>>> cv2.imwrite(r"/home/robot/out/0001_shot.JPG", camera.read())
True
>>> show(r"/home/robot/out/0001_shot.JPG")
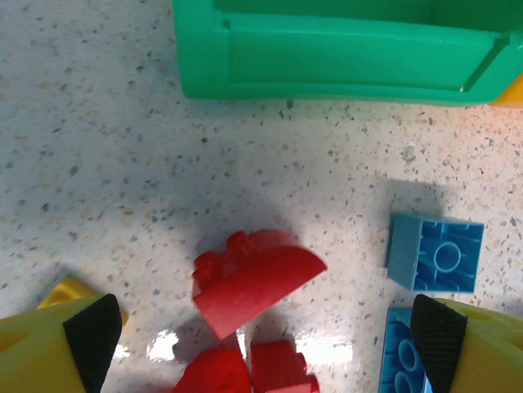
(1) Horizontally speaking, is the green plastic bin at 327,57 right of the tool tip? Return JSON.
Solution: {"result": true}
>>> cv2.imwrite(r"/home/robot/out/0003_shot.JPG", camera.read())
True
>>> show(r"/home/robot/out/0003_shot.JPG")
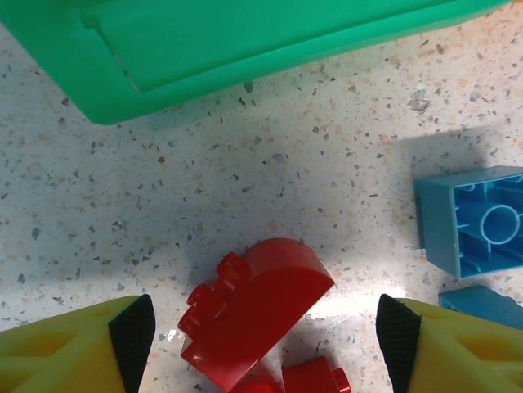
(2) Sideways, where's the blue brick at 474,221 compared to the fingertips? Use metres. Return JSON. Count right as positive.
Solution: {"right_m": 0.069}
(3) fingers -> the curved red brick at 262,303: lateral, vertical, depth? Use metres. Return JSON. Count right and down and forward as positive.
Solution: {"right_m": -0.001, "down_m": -0.002, "forward_m": 0.002}
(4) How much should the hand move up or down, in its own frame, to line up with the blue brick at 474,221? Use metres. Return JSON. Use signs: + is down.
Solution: {"down_m": -0.018}
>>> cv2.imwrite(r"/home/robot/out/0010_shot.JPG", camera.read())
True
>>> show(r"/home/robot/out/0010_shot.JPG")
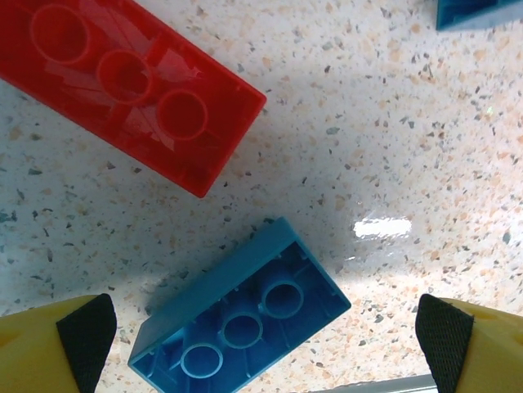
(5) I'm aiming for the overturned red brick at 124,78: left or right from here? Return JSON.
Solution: {"result": "left"}
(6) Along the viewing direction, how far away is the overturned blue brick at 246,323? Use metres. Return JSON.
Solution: {"result_m": 0.107}
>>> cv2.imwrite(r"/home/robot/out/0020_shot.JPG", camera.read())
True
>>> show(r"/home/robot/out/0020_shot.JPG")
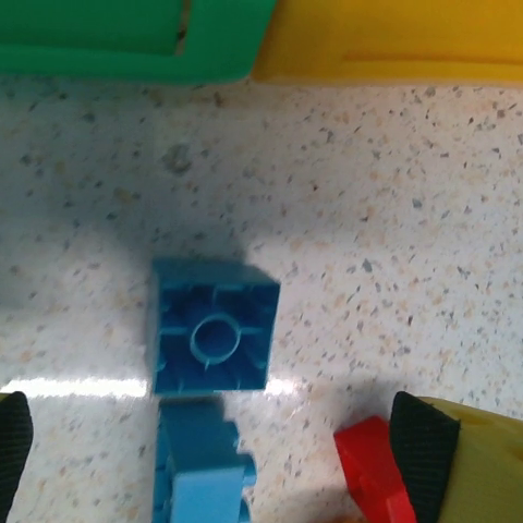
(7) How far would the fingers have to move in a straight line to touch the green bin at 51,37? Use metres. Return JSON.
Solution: {"result_m": 0.082}
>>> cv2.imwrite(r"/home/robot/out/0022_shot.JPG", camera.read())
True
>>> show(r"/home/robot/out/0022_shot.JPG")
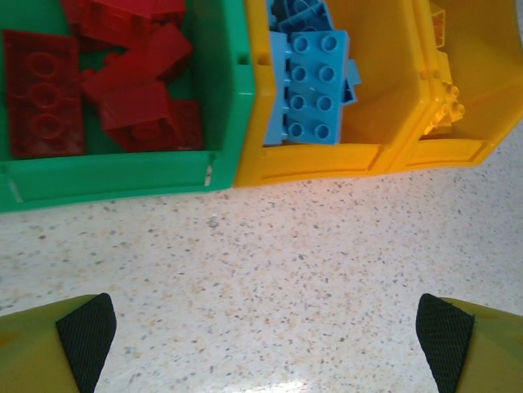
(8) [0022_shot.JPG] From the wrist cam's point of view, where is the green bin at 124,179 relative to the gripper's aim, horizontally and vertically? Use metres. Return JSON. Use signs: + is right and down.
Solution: {"right_m": -0.072, "down_m": -0.008}
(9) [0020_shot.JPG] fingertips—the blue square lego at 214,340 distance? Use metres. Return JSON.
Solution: {"result_m": 0.024}
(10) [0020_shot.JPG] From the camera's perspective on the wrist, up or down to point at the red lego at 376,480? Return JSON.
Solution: {"result": "down"}
